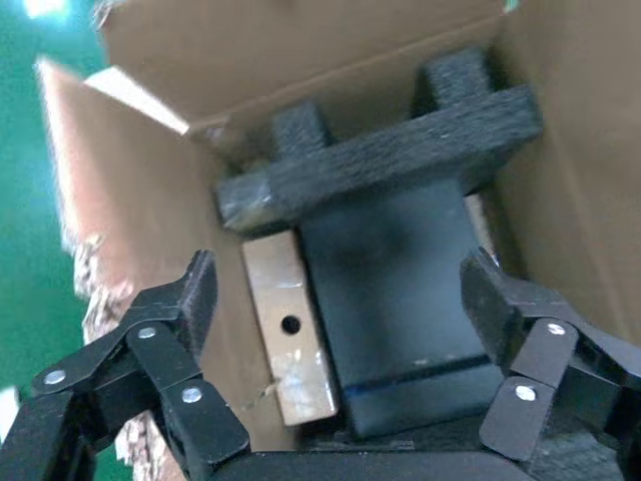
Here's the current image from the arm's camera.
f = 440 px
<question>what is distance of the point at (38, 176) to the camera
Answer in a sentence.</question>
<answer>The point at (38, 176) has a depth from the camera of 0.423 m.</answer>
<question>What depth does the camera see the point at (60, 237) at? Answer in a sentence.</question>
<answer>The range from the camera to the point at (60, 237) is 0.419 m.</answer>
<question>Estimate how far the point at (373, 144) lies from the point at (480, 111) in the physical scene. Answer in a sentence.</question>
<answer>Measured point to point, the point at (480, 111) and the point at (373, 144) are 0.068 m apart.</answer>
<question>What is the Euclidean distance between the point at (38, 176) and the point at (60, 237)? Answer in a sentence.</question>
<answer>Measured point to point, the point at (38, 176) and the point at (60, 237) are 0.065 m apart.</answer>
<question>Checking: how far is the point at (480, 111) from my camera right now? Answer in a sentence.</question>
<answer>The point at (480, 111) lies at roughly 0.272 m from the camera.</answer>
